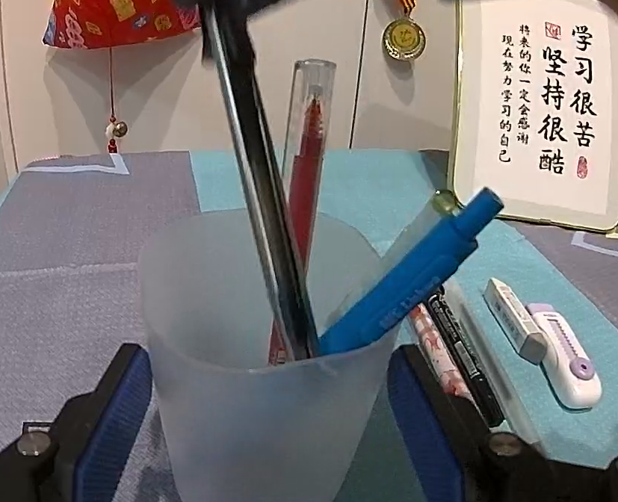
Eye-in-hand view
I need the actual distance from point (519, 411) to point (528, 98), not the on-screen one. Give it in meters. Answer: 0.286 meters
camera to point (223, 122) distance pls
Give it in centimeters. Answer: 62.6 centimeters
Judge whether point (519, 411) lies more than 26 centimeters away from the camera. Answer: No
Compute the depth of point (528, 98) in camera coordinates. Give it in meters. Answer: 0.363 meters
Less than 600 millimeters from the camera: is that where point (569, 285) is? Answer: Yes
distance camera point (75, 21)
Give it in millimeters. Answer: 411 millimeters
